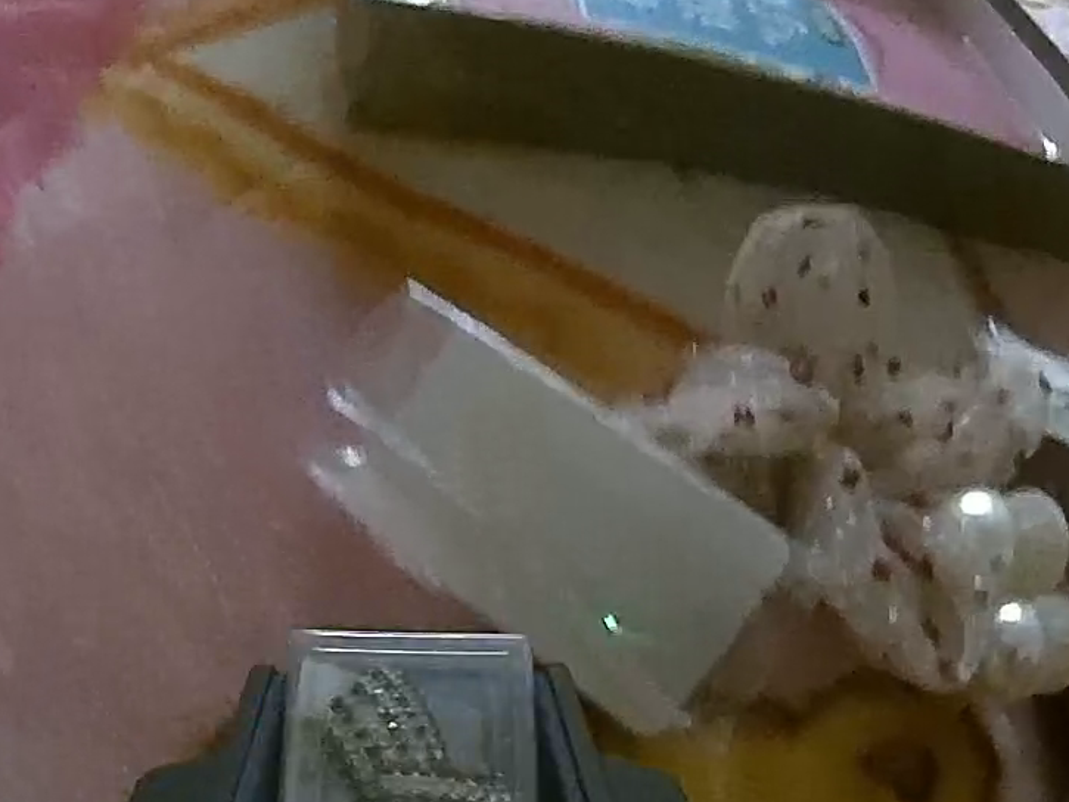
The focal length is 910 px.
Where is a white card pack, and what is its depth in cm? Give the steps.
Position in the image: (553, 499)
Edges: (347, 374), (735, 648)
Apparent size = sqrt((735 - 347)**2 + (648 - 374)**2) = 475 px
Actual size ~ 8.2 cm
Distance = focal length * actual size / apparent size = 910 * 8.2 / 475 = 15.7 cm
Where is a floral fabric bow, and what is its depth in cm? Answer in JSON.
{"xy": [848, 366], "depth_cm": 17.6}
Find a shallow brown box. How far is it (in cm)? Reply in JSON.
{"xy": [701, 130], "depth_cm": 23.2}
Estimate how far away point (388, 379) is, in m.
0.160
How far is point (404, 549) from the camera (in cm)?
16.1
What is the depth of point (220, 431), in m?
0.177
